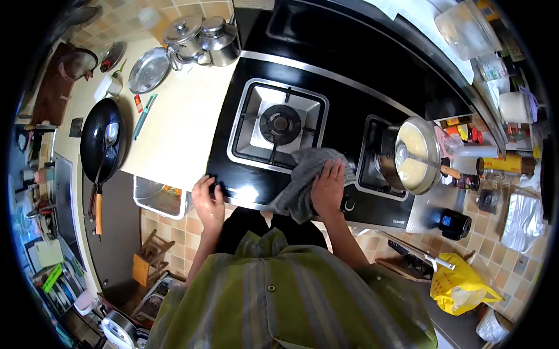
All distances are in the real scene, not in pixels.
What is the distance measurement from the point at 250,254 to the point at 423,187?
57.0 cm

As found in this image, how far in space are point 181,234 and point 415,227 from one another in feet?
5.348

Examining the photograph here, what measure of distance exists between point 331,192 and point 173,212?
57.2 centimetres

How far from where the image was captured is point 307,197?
1.725 ft

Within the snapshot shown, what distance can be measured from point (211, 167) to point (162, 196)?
27.8 cm

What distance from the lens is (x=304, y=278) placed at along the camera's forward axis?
257 mm

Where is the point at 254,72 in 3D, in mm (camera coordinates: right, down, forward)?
(-178, -705, 1027)

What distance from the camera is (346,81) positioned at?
0.550 m

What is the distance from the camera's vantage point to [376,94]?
1.831 feet

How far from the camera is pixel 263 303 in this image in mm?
211

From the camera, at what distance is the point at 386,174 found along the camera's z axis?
0.484 metres

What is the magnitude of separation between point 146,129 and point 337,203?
675 millimetres

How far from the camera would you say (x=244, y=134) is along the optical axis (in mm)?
528

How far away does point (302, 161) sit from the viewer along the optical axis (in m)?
0.517

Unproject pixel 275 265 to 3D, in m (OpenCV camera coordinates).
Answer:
(-0.011, 0.158, 0.299)

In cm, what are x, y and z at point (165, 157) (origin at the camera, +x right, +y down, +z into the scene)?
(-39.8, -7.3, 51.9)

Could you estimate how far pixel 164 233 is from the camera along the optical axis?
1.241m
